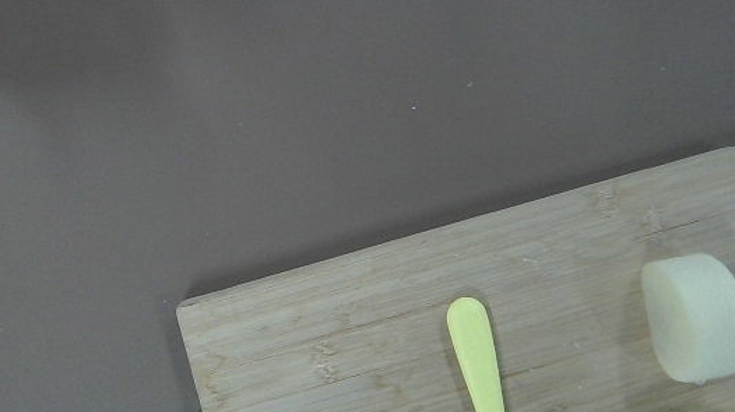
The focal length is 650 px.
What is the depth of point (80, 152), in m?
0.376
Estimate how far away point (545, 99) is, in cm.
37.9
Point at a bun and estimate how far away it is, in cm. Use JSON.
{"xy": [696, 317], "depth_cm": 32.1}
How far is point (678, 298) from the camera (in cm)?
32.7
